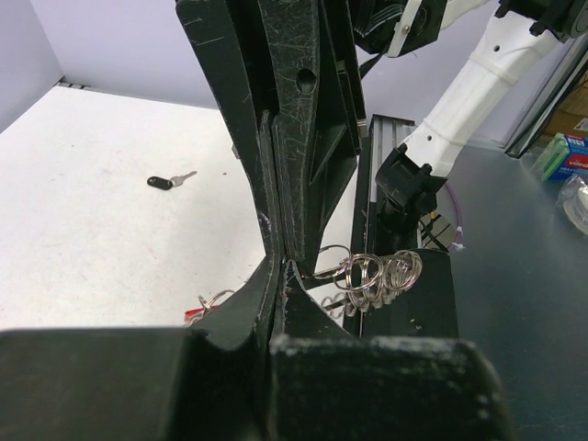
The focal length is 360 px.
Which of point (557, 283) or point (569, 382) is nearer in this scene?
point (569, 382)

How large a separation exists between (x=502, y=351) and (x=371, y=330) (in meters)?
0.180

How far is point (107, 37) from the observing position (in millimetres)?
760

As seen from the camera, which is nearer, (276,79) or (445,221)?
(276,79)

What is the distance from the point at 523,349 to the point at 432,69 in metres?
0.520

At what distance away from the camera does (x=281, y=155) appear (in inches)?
5.97

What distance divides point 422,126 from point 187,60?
21.15 inches

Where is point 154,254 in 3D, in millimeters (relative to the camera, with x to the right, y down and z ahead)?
(-209, 45, 548)

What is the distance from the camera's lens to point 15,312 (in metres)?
0.476

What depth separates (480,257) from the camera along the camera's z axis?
22.99 inches

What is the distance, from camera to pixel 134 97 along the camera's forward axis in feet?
2.606

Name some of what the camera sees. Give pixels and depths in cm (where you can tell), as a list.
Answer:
- dark-headed key (169,181): 63.7 cm
- red-headed key (194,312)

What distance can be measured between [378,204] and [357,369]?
2.022 feet

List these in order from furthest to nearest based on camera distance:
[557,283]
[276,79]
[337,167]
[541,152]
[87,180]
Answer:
[541,152]
[87,180]
[557,283]
[337,167]
[276,79]

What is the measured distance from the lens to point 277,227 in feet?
0.509

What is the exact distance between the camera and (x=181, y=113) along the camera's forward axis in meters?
0.769

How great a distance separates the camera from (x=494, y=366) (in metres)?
0.476

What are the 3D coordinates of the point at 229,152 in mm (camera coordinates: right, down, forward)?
(-122, -139, 701)
